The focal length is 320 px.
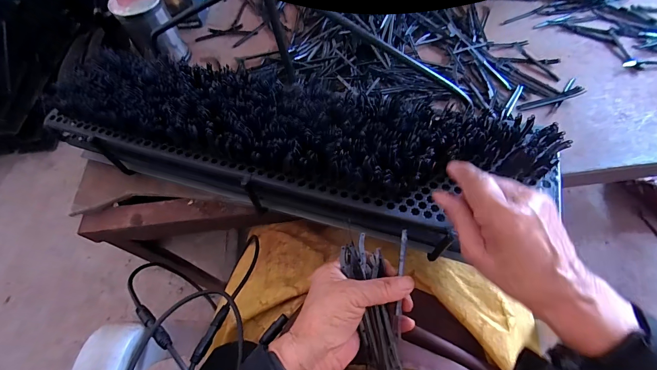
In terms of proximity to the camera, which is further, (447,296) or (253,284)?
(253,284)

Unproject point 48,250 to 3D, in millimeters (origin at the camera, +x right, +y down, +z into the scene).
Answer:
(-873, 204, 983)

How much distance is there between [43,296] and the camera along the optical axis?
933 mm

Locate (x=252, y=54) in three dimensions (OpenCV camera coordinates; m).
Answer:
(-0.137, -0.235, 0.570)

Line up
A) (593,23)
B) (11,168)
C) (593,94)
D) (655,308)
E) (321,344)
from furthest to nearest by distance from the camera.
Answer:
(11,168), (655,308), (593,23), (593,94), (321,344)

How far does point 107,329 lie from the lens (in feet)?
0.983

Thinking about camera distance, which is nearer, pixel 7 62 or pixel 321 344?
pixel 321 344

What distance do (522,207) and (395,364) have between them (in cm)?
17.2

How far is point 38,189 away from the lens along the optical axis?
1.071m

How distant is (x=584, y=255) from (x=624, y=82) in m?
0.564

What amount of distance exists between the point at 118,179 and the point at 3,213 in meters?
1.005

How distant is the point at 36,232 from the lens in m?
1.020

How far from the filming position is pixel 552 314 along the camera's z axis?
0.202 meters

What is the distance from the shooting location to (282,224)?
17.88 inches

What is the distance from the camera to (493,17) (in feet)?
1.858

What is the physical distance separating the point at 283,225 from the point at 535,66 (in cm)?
46.6

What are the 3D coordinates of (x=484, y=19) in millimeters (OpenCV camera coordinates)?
(278, -295, 565)

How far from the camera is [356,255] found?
293mm

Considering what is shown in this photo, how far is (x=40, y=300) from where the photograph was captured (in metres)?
0.927

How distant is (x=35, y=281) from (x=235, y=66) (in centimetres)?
95.4

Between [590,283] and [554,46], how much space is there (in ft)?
1.558

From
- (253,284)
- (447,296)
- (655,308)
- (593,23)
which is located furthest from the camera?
(655,308)

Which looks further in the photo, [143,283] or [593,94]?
[143,283]
